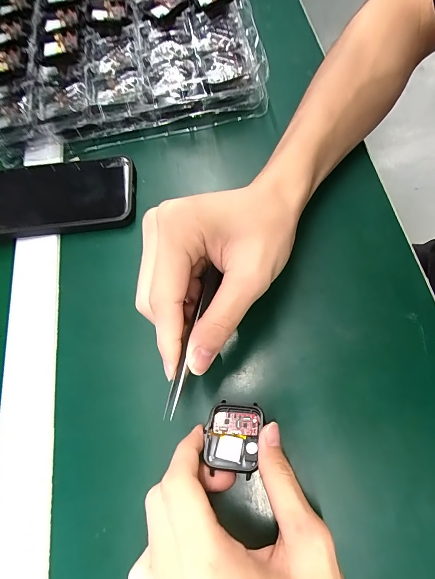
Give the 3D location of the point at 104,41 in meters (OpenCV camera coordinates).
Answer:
(-0.113, -0.251, 0.383)

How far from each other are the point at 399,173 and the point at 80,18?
120.2 centimetres

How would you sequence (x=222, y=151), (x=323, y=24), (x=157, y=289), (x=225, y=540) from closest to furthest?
(x=225, y=540)
(x=157, y=289)
(x=222, y=151)
(x=323, y=24)

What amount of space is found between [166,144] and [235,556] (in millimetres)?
363

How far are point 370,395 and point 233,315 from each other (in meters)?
0.115

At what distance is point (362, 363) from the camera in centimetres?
20.6

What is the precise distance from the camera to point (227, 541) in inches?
4.70

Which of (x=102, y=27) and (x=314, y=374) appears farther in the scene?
(x=102, y=27)

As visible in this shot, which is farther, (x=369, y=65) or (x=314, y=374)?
(x=369, y=65)

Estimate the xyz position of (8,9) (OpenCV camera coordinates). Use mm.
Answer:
(-229, -303, 425)

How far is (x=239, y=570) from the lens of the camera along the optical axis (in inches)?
4.33

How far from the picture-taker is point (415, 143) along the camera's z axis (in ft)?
3.886

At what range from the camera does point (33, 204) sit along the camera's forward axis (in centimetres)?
30.1

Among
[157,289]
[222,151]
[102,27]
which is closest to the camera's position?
[157,289]

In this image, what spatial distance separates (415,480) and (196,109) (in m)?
0.371

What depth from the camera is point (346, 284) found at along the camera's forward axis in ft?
0.768

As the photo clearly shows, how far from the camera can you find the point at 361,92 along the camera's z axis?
26.6 centimetres

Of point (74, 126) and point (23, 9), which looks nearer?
point (74, 126)

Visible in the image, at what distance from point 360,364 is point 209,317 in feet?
0.389

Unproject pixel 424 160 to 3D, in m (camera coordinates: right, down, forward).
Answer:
(0.810, -0.477, 1.203)

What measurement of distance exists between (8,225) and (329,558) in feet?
1.136

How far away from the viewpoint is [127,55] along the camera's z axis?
0.361 meters

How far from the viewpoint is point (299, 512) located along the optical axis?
13.8 cm
